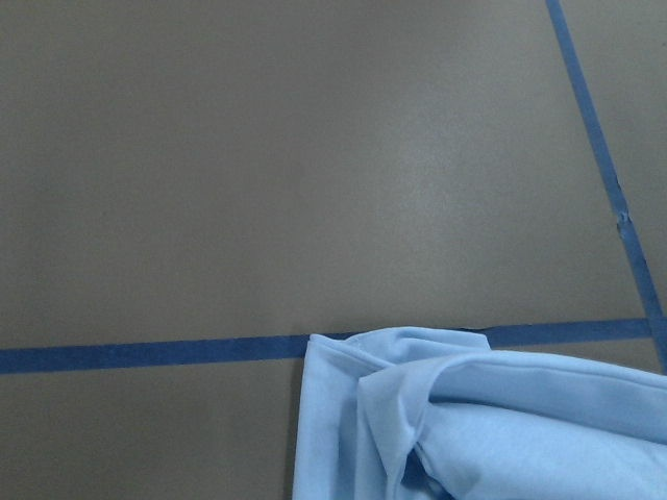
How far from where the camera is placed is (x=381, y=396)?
0.569ft

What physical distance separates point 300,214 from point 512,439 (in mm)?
134

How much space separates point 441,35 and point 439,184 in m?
0.104

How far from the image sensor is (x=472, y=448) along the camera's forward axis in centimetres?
17.3

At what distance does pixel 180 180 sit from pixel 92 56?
0.088 metres

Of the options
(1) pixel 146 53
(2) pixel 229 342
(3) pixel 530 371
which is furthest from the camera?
(1) pixel 146 53

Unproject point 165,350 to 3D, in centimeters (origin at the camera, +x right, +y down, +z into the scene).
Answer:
(-7.2, 4.2, 20.6)

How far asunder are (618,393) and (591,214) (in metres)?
0.103

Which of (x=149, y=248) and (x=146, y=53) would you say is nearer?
(x=149, y=248)

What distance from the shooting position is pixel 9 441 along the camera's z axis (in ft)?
0.613

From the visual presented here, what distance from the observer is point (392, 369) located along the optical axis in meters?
0.177

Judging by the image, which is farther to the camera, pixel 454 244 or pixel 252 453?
pixel 454 244

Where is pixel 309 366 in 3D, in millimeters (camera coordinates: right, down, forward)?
(-10, 47, 202)

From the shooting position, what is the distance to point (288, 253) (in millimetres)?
230

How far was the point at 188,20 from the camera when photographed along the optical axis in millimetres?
271

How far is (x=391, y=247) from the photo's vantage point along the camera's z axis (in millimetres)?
237

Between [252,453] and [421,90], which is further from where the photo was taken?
[421,90]

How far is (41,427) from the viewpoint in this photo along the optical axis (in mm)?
190

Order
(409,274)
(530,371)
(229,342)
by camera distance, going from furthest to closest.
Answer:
(409,274) → (229,342) → (530,371)

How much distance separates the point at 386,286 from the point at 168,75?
16.0cm

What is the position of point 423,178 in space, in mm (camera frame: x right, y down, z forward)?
(47, -39, 253)

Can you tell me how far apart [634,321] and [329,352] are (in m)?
0.157

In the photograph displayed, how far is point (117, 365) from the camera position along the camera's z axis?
0.202 metres
